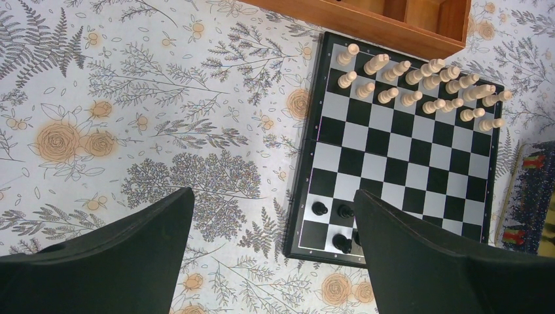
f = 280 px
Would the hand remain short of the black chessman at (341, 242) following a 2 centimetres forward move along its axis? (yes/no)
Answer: Yes
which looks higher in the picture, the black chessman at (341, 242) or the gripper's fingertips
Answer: The gripper's fingertips
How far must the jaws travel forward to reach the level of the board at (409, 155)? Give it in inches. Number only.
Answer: 6.2
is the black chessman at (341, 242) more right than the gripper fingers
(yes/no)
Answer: Yes
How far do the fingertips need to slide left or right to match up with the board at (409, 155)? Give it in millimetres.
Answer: right: 172
